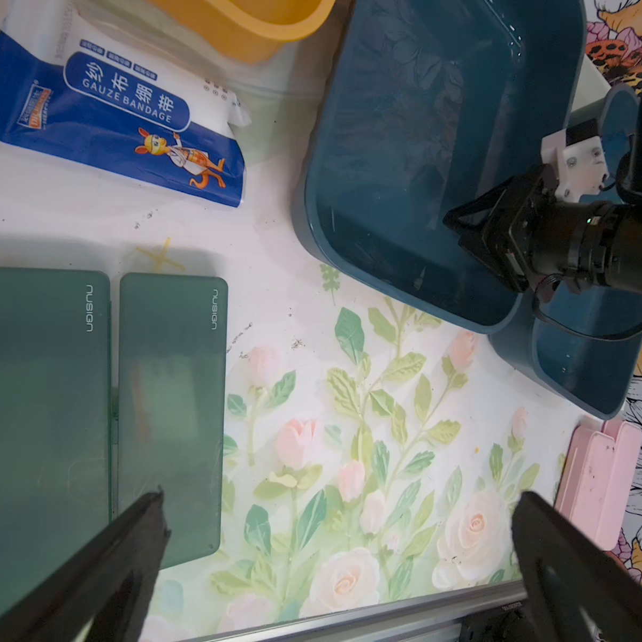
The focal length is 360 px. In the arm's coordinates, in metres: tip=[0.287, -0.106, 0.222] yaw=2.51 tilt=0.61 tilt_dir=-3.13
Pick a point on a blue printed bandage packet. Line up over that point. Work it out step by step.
Blue printed bandage packet: pixel (85, 99)
Spot straight below the gripper: (215, 357)
Gap right in the picture ≈ -0.066 m
Gap up in the picture ≈ 0.150 m
Picture right, in the arm's axes = (cos(yaw), sin(yaw)) = (cos(2.51), sin(2.51)) = (-0.807, 0.590)
Picture up, in the arm's axes = (-sin(yaw), cos(yaw)) = (-0.590, -0.807)
Move = gap right · picture right + gap up · picture up = -0.066 · (-0.807, 0.590) + 0.150 · (-0.590, -0.807) = (-0.035, -0.160) m
Target = tip + move = (0.287, -0.106) + (-0.035, -0.160) = (0.252, -0.266) m
Distance to move = √((-0.035)² + (-0.160)²) = 0.164 m
Lined up before the move (within 0.02 m)? 0.164 ≥ 0.02, so no
